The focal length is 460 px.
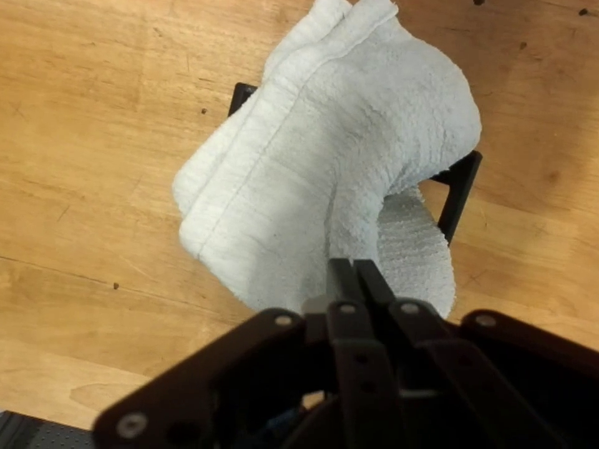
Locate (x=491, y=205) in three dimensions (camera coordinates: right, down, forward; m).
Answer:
(0.158, -0.016, 0.389)

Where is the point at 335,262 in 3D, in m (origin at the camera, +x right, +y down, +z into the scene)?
(0.013, 0.014, 0.163)

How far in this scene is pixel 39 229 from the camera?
38.2 cm

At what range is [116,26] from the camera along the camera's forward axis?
35.0 centimetres

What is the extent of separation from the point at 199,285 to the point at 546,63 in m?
0.330

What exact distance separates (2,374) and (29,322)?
0.060m

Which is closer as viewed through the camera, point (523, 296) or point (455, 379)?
point (455, 379)

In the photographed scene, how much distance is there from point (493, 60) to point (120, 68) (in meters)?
0.291

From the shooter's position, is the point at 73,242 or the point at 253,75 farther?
the point at 73,242

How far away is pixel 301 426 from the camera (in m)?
0.088

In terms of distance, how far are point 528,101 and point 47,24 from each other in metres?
0.382

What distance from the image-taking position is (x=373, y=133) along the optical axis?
19.4 cm

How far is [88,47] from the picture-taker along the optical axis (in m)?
0.353

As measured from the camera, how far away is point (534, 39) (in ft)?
1.188

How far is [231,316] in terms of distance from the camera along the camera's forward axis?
40.3 centimetres

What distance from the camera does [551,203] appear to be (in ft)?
1.280

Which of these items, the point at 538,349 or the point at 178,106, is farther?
the point at 178,106
